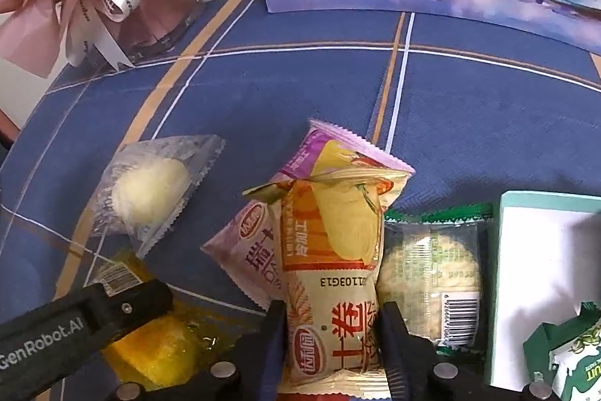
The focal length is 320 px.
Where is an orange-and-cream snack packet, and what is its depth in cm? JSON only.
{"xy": [328, 215], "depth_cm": 11.0}
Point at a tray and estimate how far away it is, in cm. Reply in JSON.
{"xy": [552, 236], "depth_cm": 15.1}
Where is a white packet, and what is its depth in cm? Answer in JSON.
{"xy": [151, 178], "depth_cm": 17.3}
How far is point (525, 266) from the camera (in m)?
0.15
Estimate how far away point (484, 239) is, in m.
0.15
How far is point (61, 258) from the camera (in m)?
0.21
